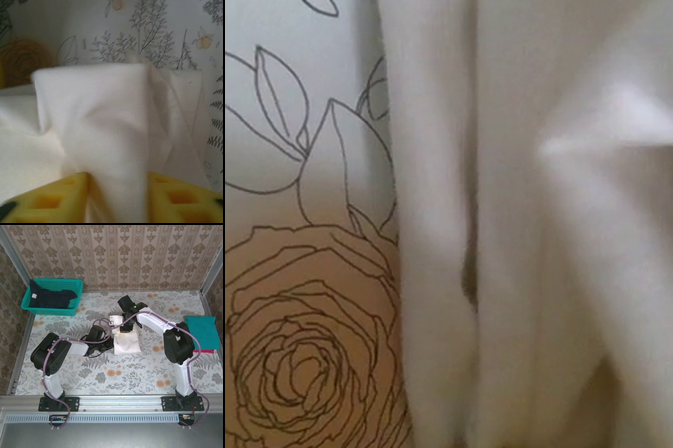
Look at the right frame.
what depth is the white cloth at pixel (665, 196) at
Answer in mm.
77 millimeters.

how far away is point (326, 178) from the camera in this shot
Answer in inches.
3.1 inches.

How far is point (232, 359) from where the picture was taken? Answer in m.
0.071 meters.

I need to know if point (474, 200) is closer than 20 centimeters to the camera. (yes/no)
Yes.

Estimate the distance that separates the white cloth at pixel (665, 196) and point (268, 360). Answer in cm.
5.4 centimeters.

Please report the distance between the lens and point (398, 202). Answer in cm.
8.6 centimeters.

